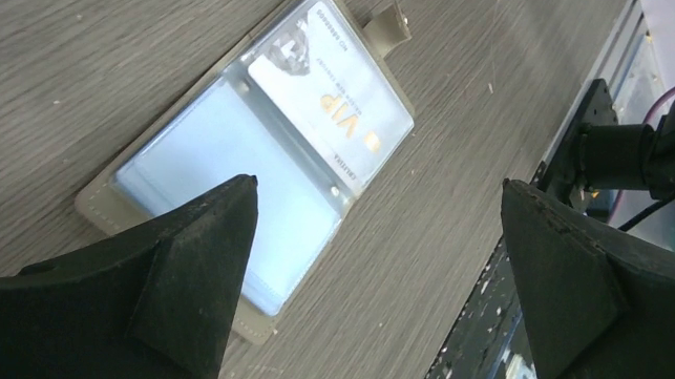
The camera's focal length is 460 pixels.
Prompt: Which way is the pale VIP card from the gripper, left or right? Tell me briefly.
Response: Left, no doubt.

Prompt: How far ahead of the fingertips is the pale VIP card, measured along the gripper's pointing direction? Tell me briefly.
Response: Estimated 8.1 centimetres.

